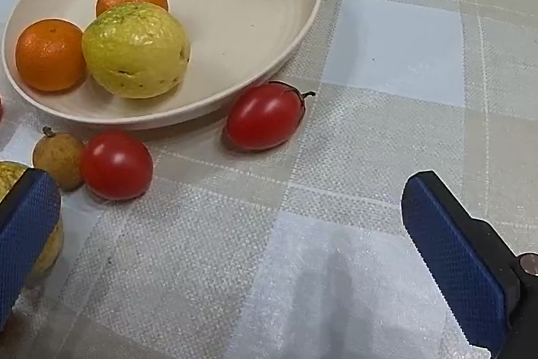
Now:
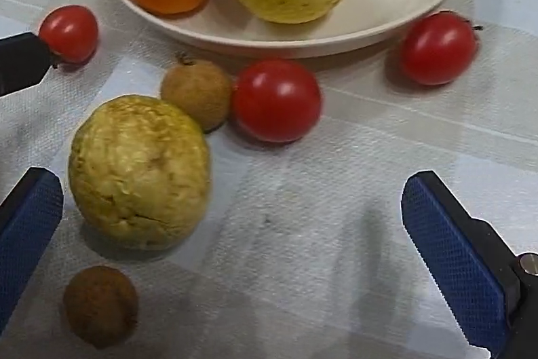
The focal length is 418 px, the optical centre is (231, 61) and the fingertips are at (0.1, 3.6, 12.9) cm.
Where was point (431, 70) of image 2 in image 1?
[256, 137]
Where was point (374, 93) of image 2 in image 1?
[210, 156]
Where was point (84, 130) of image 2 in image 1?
out of view
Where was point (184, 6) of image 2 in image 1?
[62, 85]
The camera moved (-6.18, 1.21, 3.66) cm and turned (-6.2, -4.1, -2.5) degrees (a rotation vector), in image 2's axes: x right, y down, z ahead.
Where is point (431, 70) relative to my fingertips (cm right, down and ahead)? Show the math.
Match in image 1: (256, 137)
Lens distortion: too large to triangulate
Depth ≈ 16.3 cm
Right of the camera ≈ 8.5 cm
Down from the camera ≈ 0.4 cm
Offset = (right, down, depth) - fingertips = (8.5, 0.4, 16.3) - (0.1, 3.6, 12.9) = (8.4, -3.2, 3.4) cm
Is that point where the fingertips would close? no
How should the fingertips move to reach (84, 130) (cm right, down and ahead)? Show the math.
Match in image 1: out of view, so can't triangulate
Depth ≈ 13.1 cm
Right of the camera ≈ -4.9 cm
Down from the camera ≈ 2.3 cm
Offset = (right, down, depth) - fingertips = (-4.9, 2.3, 13.1) - (0.1, 3.6, 12.9) = (-5.0, -1.3, 0.2) cm
Is that point where the fingertips would close? maybe
